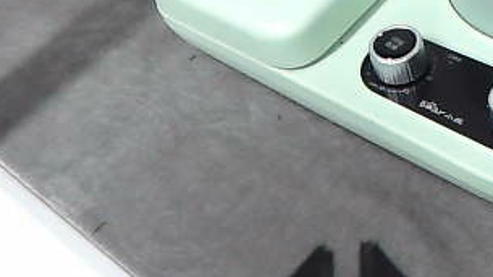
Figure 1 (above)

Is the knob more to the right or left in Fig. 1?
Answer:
Right.
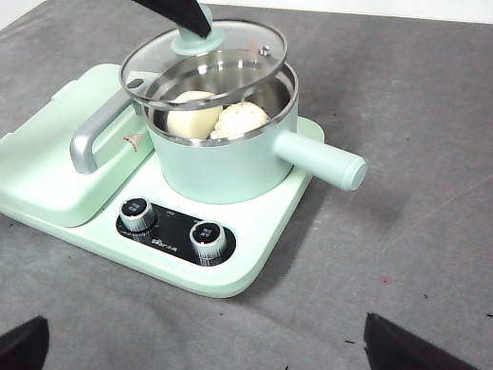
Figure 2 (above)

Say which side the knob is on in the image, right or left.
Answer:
Left.
